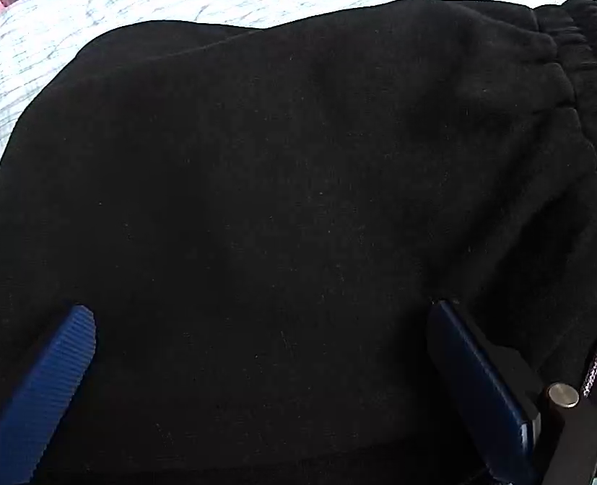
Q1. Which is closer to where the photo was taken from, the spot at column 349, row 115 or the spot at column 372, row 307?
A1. The spot at column 372, row 307.

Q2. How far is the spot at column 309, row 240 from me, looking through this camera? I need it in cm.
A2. 11.8 centimetres.

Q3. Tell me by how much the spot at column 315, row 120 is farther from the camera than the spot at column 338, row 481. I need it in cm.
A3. 4.9 centimetres.

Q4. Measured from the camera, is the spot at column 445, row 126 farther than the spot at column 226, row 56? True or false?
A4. False.

